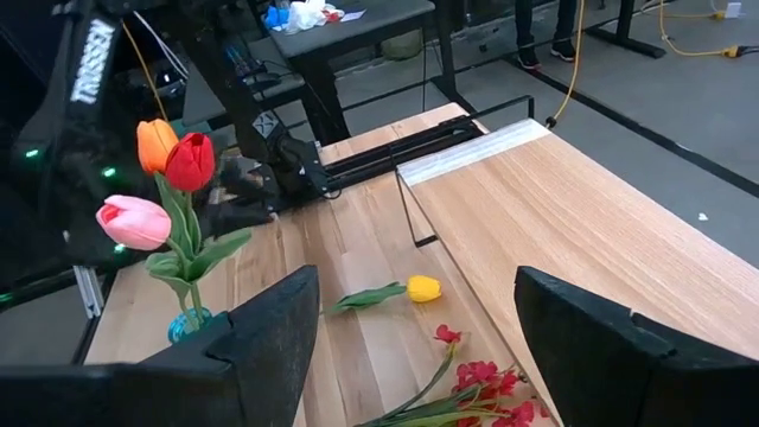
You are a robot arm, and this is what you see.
if the hand moves 30 centimeters straight ahead, does it still fall short of the red tulip located at (191, 165)
no

Need the left-right offset of the orange tulip located at (157, 136) wrt the fingertips. Roughly is fine.
left: 19 centimeters

How far does the arm still need to advance before the fingertips are even with the orange tulip located at (157, 136)? Roughly is fine.
~20 centimeters

Still short of the yellow tulip located at (422, 288) after the jaws advance 48 centimeters straight ahead?
no

